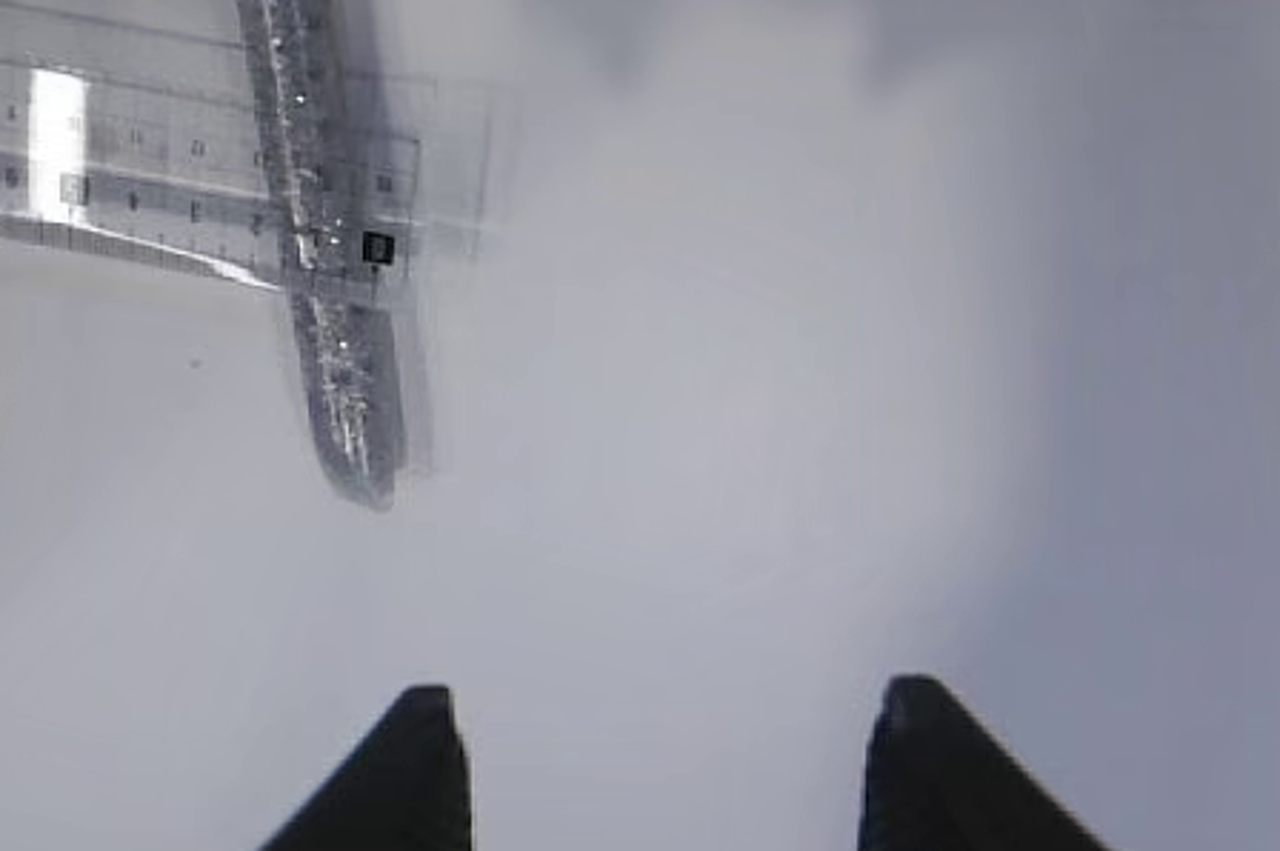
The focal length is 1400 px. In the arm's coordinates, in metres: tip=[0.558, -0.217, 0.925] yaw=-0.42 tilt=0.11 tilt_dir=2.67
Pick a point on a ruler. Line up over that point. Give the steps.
Ruler: pixel (67, 132)
Where the gripper would land: (725, 271)
Error right in the image ≈ -0.110 m
Error up in the image ≈ 0.021 m
Image right, in the arm's axes = (cos(yaw), sin(yaw)) = (cos(-0.42), sin(-0.42)) = (0.913, -0.408)
Image up, in the arm's axes = (-sin(yaw), cos(yaw)) = (0.408, 0.913)
Move = error right × image right + error up × image up = -0.110 × (0.913, -0.408) + 0.021 × (0.408, 0.913) = (-0.092, 0.064) m
Goal = tip + move = (0.558, -0.217) + (-0.092, 0.064) = (0.466, -0.153) m
Length of the move = √((-0.092)² + 0.064²) = 0.112 m
Lined up before the move (within 0.02 m)? 0.112 ≥ 0.02, so no
